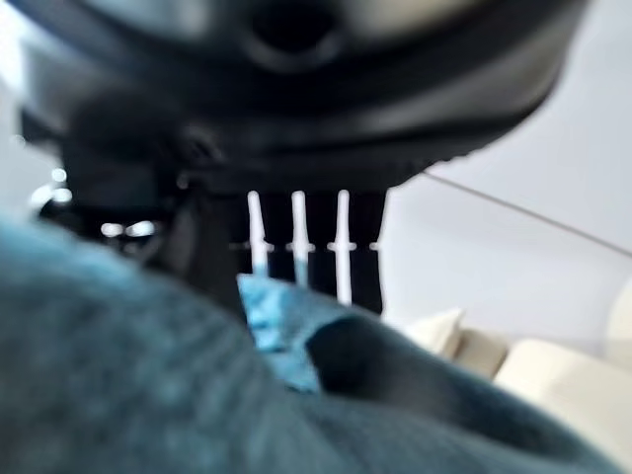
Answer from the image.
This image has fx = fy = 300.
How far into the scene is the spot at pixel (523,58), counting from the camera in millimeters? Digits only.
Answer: 48
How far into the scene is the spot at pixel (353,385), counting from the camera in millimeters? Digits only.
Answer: 81
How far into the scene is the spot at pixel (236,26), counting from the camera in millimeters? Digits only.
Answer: 41
